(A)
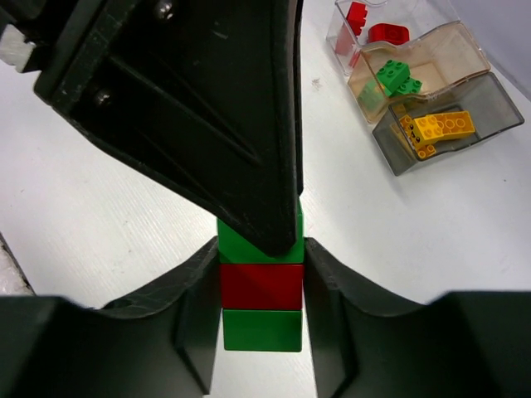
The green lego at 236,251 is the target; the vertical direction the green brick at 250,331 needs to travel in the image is up.
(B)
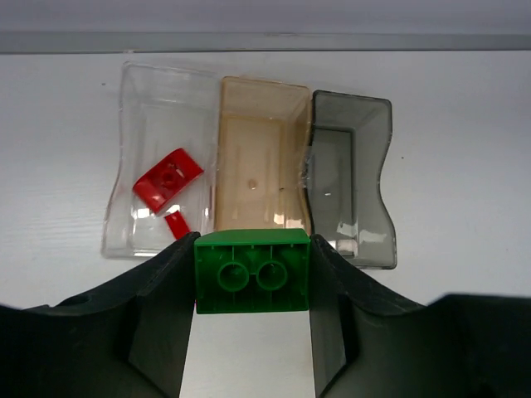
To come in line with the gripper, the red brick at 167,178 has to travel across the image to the right.
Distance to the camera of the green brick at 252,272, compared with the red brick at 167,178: closer.
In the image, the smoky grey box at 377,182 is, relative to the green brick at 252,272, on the right.
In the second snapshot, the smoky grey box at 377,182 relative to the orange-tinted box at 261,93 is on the right.
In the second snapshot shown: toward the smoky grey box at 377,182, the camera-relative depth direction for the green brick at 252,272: farther
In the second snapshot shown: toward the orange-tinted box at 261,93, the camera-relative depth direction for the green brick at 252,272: farther
